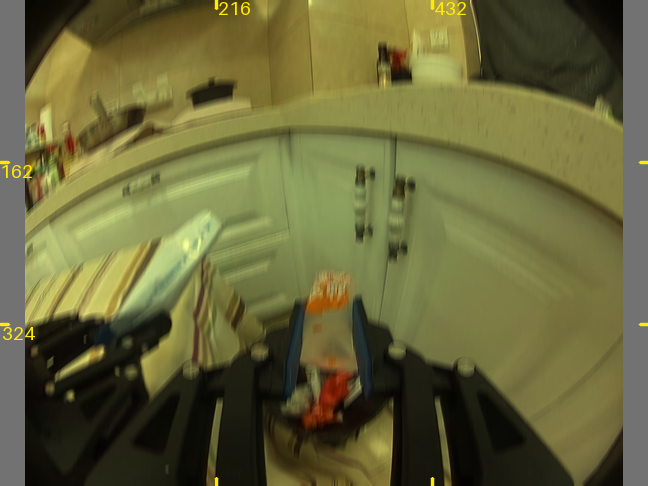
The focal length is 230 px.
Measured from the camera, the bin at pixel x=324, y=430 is 32.9 cm away.
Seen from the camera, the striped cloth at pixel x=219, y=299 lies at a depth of 44.0 cm.
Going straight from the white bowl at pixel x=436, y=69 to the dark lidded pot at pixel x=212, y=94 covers 72.7 cm.
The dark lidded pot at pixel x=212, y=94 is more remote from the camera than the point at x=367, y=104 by 34.3 cm.
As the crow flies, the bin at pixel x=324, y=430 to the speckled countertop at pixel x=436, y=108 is 50.1 cm.
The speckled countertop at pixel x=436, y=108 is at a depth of 16.1 cm.
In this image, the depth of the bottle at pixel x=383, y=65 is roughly 53.3 cm.
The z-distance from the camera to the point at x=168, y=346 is 19.3 cm.
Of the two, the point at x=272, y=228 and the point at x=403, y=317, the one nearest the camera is the point at x=403, y=317.
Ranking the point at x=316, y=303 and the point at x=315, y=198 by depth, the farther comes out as the point at x=315, y=198.
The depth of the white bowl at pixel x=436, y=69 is 45.1 cm.
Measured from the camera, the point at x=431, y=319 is 29.9 cm away.
